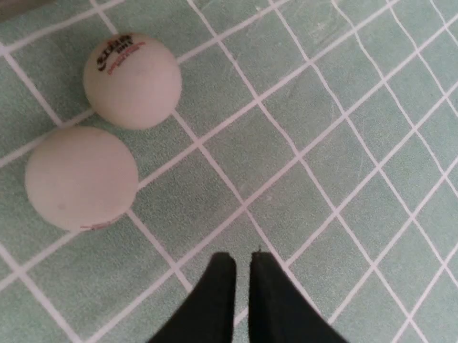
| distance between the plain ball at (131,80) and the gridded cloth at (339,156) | 0.136 metres |
